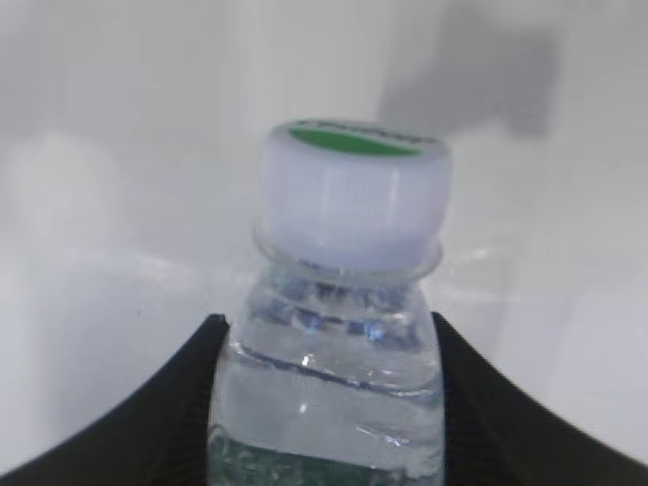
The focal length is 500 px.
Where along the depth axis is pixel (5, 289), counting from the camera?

roughly 6.4 inches

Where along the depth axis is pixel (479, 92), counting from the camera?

roughly 5.4 inches

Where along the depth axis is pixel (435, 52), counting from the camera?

roughly 5.2 inches

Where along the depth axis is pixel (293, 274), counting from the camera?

roughly 5.7 inches

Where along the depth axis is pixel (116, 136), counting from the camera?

roughly 5.6 inches

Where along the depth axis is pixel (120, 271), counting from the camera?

roughly 6.3 inches

